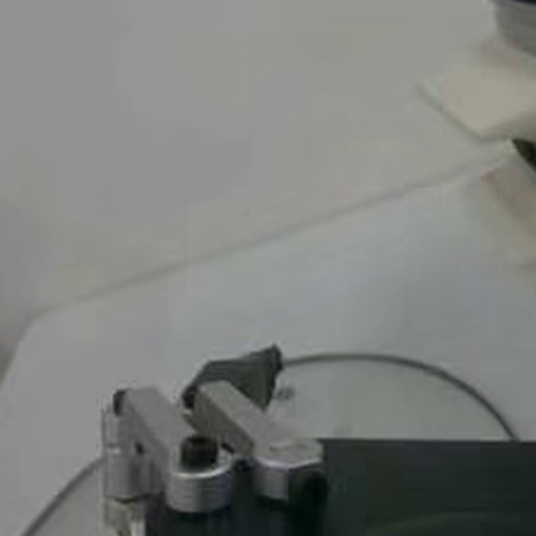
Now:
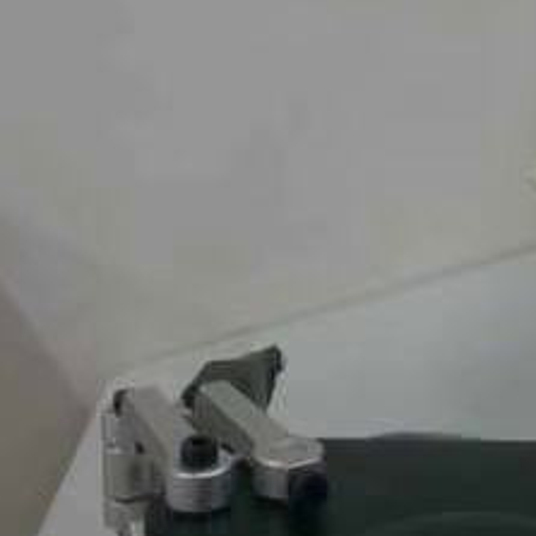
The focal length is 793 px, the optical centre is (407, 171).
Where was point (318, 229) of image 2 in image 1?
[234, 165]
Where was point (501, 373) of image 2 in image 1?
[416, 296]
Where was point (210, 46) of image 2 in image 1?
out of view
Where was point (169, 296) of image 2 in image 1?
[84, 239]
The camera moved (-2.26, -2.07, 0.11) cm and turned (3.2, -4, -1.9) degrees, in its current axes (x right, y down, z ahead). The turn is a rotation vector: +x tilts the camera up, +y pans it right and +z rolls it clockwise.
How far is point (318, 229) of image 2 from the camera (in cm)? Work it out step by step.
Same point in image 1: (234, 165)
Lens distortion: small
With the camera's turn undone = (234, 165) rotated by (-3.2, 4, 1.9) degrees = (291, 204)
Parallax in x = 291 - 318 = -27 px
Pixels from centre = 291 - 407 = -116 px
Depth = (focal length * move right - pixels from centre * move ahead) / parallax = (793 * (-2.26) - (-116) * 0.11) / (-27) = (-1792.18 - (-12.76)) / (-27) = -1779.42 / (-27) = 65.9 cm
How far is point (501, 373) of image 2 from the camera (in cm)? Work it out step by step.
Same point in image 1: (416, 296)
Lens distortion: small
With the camera's turn undone = (416, 296) rotated by (-3.2, 4, 1.9) degrees = (467, 343)
Parallax in x = 467 - 501 = -34 px
Pixels from centre = 467 - 407 = 60 px
Depth = (focal length * move right - pixels from centre * move ahead) / parallax = (793 * (-2.26) - 60 * 0.11) / (-34) = (-1792.18 - 6.6) / (-34) = -1798.78 / (-34) = 52.9 cm
